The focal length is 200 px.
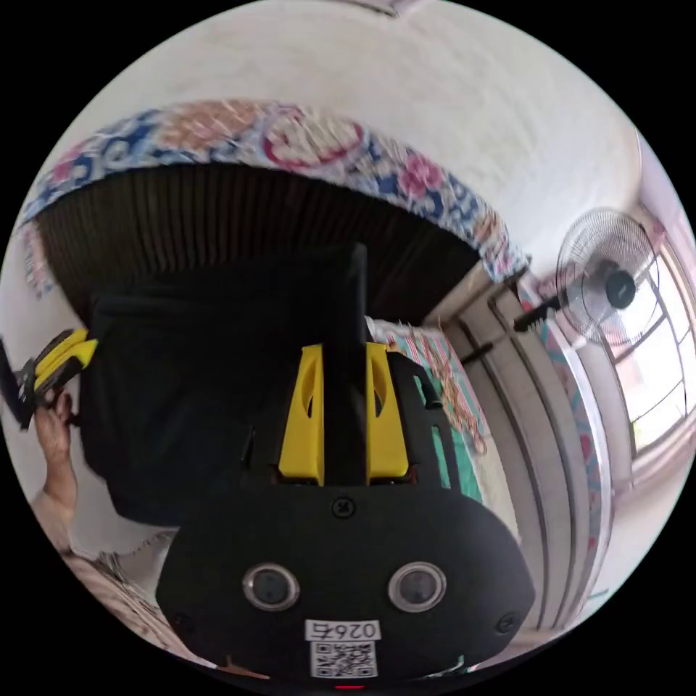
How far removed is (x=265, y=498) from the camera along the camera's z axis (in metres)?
0.046

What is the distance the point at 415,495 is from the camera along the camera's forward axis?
46 millimetres

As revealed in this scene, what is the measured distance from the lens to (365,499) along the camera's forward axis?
1.83 inches

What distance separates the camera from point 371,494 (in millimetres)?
48
